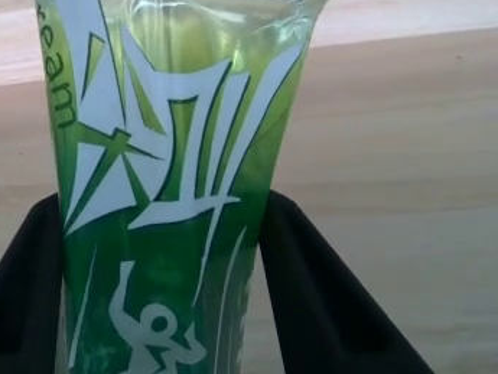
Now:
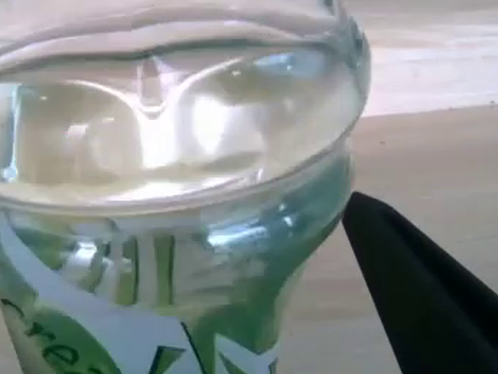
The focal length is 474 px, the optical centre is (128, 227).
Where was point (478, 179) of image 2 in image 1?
out of view
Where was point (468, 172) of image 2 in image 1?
out of view
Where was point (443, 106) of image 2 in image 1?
out of view
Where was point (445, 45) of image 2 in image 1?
out of view
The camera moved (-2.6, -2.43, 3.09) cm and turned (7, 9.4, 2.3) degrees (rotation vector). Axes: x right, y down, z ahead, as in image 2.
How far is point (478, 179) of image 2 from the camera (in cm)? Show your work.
Same point in image 1: out of view, so can't triangulate
Depth by eye ≈ 36.7 cm
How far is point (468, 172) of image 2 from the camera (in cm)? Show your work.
Same point in image 1: out of view, so can't triangulate
Depth by eye ≈ 37.7 cm
